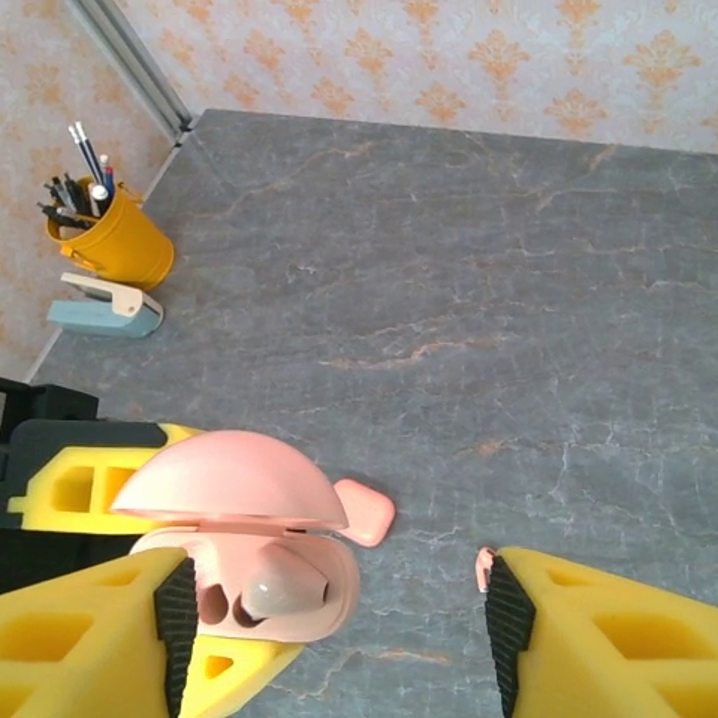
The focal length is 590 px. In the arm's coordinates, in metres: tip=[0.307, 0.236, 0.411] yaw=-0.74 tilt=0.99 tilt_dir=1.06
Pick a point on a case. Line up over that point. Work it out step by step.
Case: pixel (259, 578)
Spot straight below the gripper: (520, 650)
Gap right in the image ≈ -0.025 m
Gap up in the image ≈ 0.003 m
Image right, in the arm's axes = (cos(yaw), sin(yaw)) = (cos(-0.74), sin(-0.74)) = (0.738, -0.674)
Image up, in the arm's axes = (-sin(yaw), cos(yaw)) = (0.674, 0.738)
Move = gap right · image right + gap up · image up = -0.025 · (0.738, -0.674) + 0.003 · (0.674, 0.738) = (-0.016, 0.019) m
New position = tip + move = (0.307, 0.236) + (-0.016, 0.019) = (0.291, 0.255) m
Length of the move = √((-0.016)² + 0.019²) = 0.025 m
Lined up before the move (within 0.02 m)? 0.025 ≥ 0.02, so no
